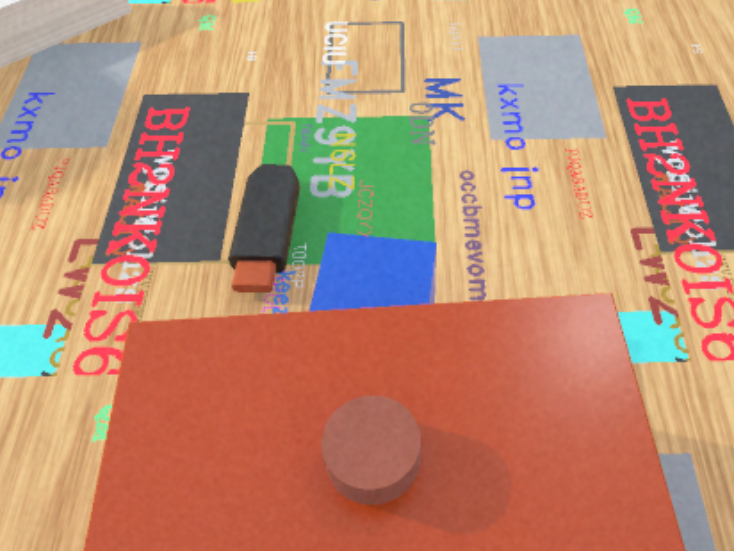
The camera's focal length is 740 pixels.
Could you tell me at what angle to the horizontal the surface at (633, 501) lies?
0°
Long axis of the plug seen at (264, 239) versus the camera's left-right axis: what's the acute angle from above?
86°
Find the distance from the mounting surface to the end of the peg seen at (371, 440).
8 millimetres
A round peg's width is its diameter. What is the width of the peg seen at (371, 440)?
18 millimetres
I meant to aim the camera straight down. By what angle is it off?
36°
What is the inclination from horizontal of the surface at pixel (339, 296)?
0°
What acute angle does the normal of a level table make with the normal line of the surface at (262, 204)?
0°
